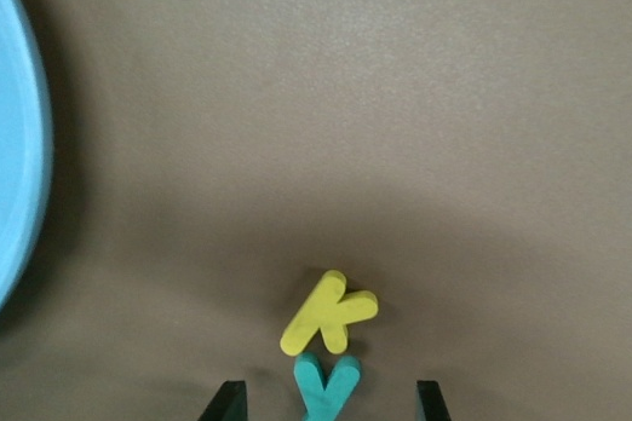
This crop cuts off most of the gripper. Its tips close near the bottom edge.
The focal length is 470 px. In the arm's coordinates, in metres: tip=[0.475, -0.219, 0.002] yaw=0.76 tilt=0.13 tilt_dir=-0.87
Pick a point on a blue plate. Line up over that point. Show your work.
Blue plate: pixel (5, 173)
Spot straight below the gripper: (330, 397)
Error right in the image: about -0.104 m
Error up in the image: about 0.082 m
Image right, in the arm's axes = (cos(yaw), sin(yaw)) = (cos(0.76), sin(0.76)) = (0.725, 0.689)
Image up, in the arm's axes = (-sin(yaw), cos(yaw)) = (-0.689, 0.725)
Move = error right * image right + error up * image up = -0.104 * (0.725, 0.689) + 0.082 * (-0.689, 0.725) = (-0.132, -0.012) m
New position = tip + move = (0.475, -0.219) + (-0.132, -0.012) = (0.343, -0.231) m
Length of the move = sqrt((-0.132)^2 + (-0.012)^2) = 0.133 m
Lined up to begin with (within 0.02 m)? 0.133 >= 0.02, so no
